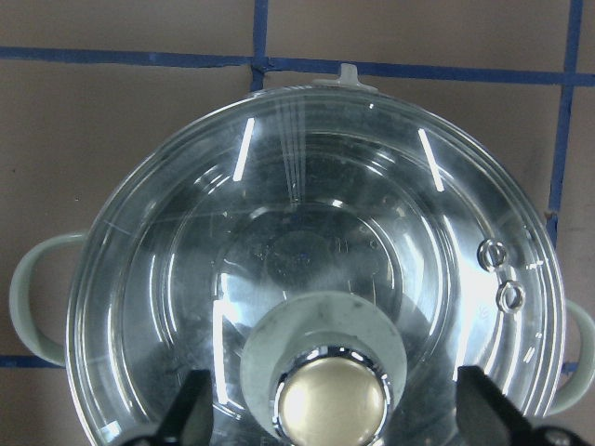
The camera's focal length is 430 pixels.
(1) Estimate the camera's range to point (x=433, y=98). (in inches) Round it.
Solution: approximately 13 in
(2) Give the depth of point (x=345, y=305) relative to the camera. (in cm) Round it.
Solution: approximately 17 cm
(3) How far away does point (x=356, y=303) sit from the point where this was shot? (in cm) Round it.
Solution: approximately 18 cm
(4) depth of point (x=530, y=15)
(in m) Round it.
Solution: approximately 0.33 m
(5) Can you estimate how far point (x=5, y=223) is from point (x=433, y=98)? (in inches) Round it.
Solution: approximately 13 in
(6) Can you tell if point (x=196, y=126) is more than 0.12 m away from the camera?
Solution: yes
